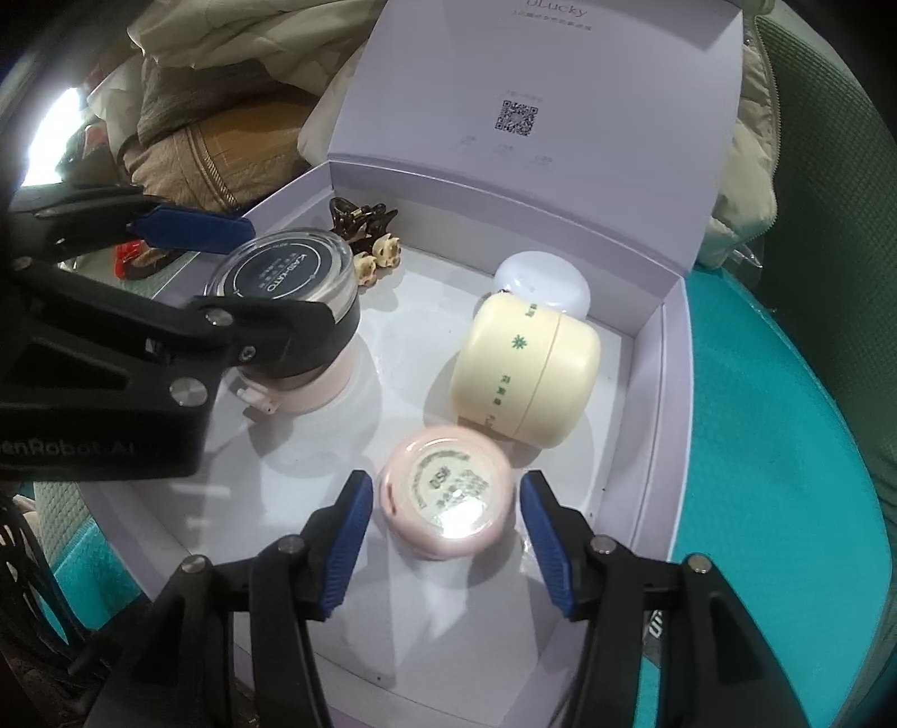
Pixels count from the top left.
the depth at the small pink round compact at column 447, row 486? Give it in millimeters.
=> 115
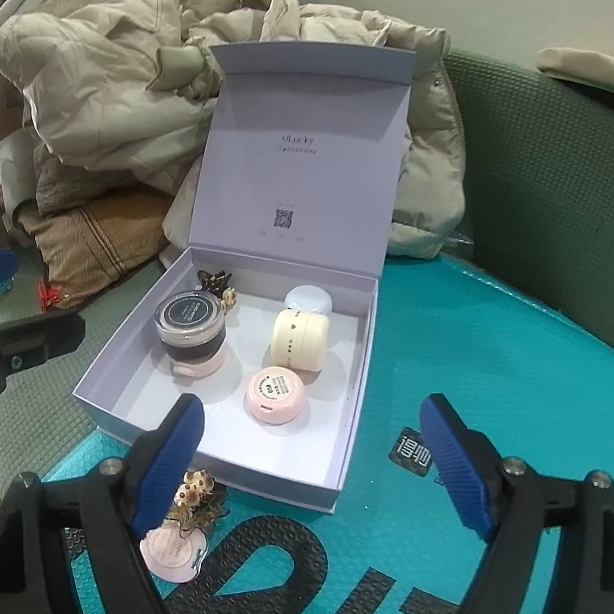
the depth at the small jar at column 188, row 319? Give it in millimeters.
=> 284
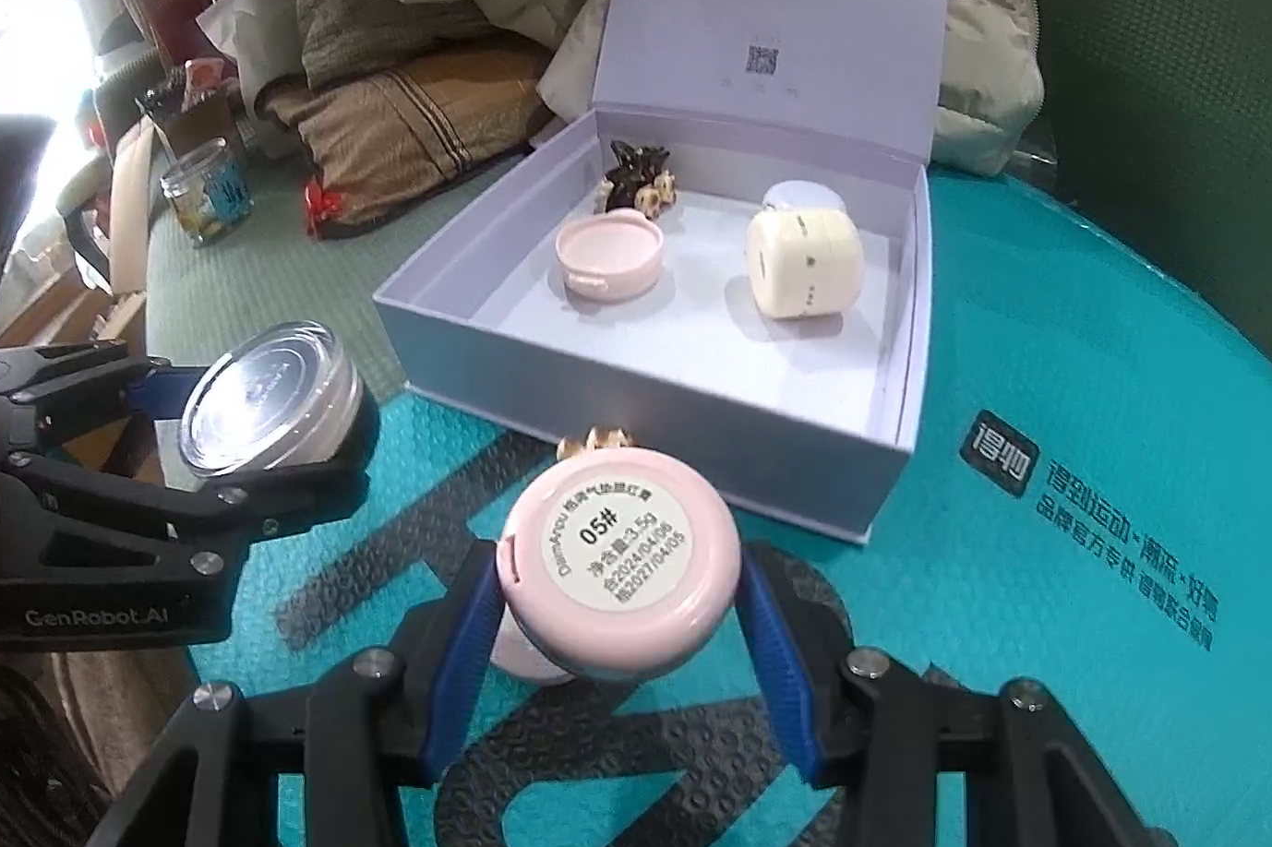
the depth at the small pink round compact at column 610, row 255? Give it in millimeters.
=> 291
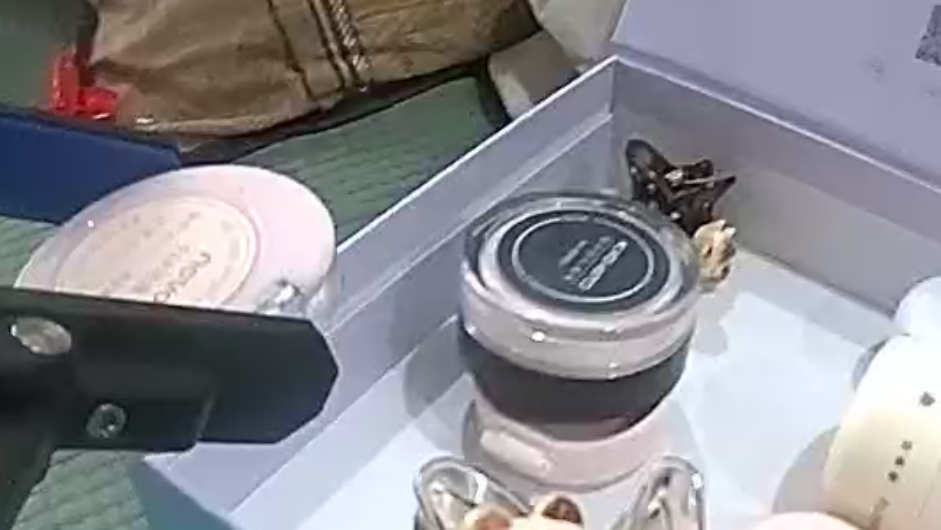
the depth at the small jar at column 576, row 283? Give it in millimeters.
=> 283
